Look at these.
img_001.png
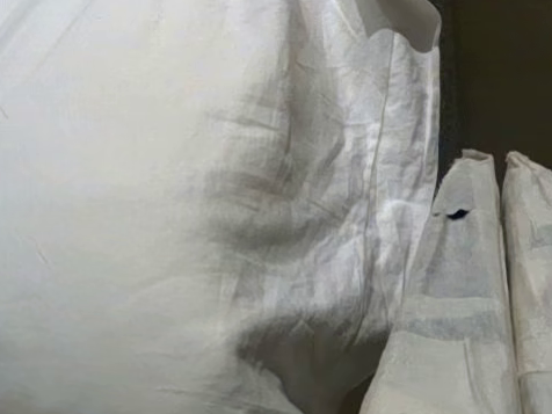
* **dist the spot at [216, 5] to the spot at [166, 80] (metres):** 0.066
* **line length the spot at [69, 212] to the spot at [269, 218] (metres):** 0.085
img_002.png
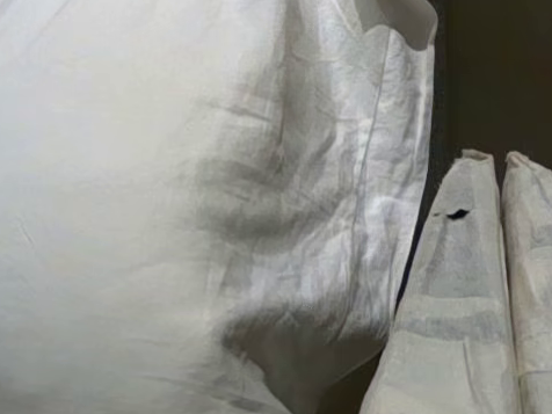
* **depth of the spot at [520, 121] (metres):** 0.805
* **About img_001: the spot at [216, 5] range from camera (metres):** 0.433
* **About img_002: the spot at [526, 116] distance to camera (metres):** 0.801
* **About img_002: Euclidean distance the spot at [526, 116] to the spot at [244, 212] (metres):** 0.548
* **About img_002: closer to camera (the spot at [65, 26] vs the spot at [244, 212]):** spot at [244, 212]
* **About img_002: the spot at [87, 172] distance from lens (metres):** 0.344
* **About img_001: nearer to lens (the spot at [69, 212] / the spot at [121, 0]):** spot at [69, 212]
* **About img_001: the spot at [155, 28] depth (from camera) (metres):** 0.425
